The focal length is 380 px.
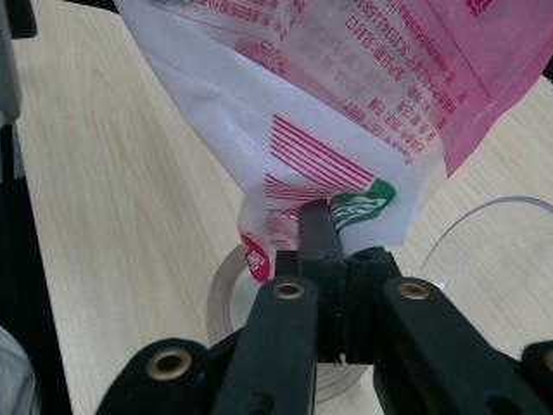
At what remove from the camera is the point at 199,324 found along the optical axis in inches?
9.74

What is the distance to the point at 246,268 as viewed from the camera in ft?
0.58

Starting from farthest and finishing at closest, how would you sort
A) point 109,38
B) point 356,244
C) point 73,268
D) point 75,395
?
point 109,38, point 73,268, point 75,395, point 356,244

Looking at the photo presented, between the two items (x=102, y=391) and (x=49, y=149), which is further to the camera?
(x=49, y=149)

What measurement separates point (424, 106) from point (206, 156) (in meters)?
0.23

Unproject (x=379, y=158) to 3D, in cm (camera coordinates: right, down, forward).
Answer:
(2.7, -1.3, 9.8)

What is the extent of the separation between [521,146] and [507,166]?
44mm

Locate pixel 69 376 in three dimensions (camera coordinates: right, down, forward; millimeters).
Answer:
(-119, 97, 222)

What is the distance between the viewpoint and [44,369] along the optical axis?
29.3 centimetres

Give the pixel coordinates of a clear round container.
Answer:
(536, 277)

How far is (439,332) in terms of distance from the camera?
0.06 m

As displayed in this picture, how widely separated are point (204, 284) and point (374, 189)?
0.603ft

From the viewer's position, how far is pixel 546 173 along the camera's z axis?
0.38 metres

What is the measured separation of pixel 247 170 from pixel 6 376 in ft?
0.85

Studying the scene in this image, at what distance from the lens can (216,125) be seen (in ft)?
0.33

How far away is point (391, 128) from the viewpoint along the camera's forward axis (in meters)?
0.10

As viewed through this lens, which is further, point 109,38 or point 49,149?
point 109,38

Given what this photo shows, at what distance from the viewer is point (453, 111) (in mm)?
121
